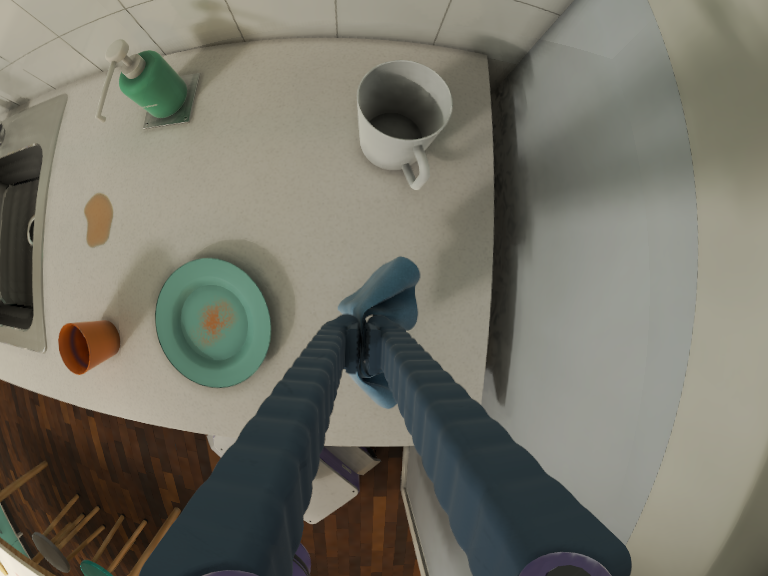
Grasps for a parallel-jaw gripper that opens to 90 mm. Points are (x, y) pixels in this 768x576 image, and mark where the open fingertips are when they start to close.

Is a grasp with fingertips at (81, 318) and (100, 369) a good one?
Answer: Yes

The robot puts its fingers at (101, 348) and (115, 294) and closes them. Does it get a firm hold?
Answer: No

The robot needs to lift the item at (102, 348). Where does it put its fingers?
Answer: [[88, 311], [108, 366]]

